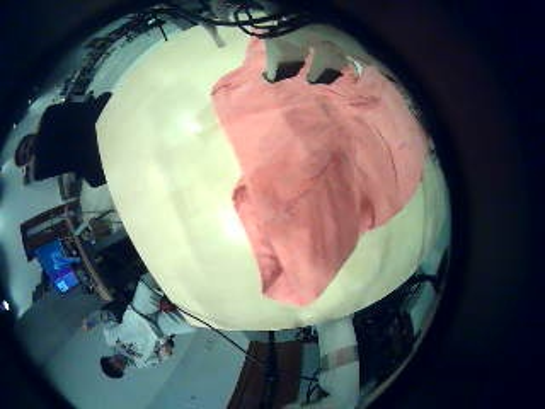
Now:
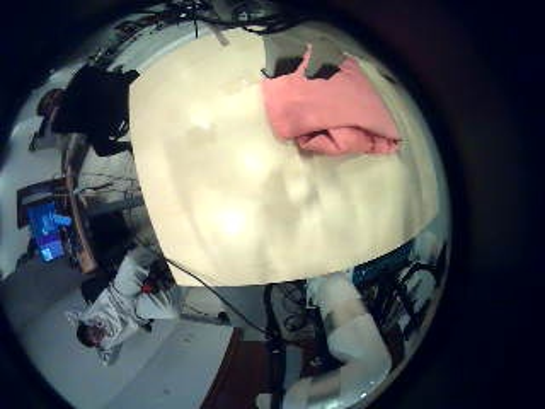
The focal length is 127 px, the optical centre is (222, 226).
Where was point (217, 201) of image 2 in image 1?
[213, 275]
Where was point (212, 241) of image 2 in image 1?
[215, 303]
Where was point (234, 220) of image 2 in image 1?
[233, 291]
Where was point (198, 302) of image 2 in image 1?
hidden
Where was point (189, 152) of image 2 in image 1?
[172, 225]
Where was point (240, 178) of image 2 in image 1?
[234, 256]
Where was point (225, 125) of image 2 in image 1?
[205, 192]
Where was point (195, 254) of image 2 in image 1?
[201, 310]
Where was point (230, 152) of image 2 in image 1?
[218, 229]
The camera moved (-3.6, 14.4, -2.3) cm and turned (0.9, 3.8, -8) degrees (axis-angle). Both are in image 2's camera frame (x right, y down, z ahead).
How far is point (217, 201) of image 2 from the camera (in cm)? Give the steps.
Match in image 1: (213, 275)
Lens distortion: small
Without the rotation = (213, 275) rotated by (-0.9, -3.8, 8) degrees = (197, 275)
Parallax in y = 275 - 201 = 74 px
Pixels from centre = 275 - 226 = 49 px
Depth = (focal length * move down - pixels from centre * move ahead) / parallax = (127 * 14.4 - 49 * (-2.3)) / 74 = (1828.8 - (-112.7)) / 74 = 1941.5 / 74 = 26.2 cm
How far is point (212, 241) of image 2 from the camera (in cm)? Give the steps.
Match in image 1: (215, 303)
Lens distortion: too large to triangulate
Depth ~ 28.4 cm
